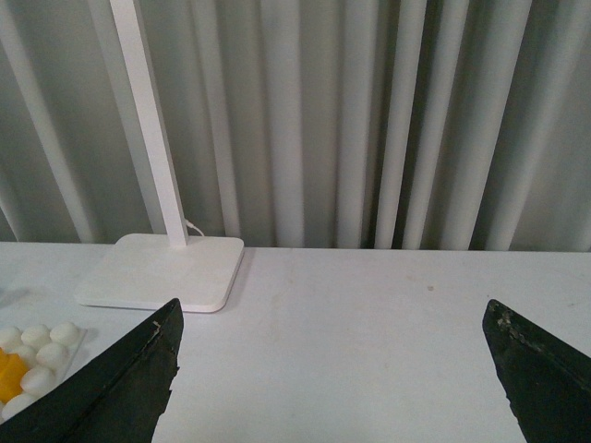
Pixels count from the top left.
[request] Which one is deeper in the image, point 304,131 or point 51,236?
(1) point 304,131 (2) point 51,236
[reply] (2)
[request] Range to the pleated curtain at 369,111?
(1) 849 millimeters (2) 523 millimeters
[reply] (2)
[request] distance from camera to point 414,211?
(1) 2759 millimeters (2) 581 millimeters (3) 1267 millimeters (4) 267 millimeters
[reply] (2)
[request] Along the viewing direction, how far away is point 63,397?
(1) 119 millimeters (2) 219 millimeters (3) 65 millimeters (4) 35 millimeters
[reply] (3)
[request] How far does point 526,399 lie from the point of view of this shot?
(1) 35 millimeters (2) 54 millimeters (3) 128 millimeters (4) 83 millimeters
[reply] (4)
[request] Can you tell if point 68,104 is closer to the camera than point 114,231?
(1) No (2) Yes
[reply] (2)
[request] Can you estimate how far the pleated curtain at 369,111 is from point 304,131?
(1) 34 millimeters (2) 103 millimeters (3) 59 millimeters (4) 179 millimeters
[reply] (2)
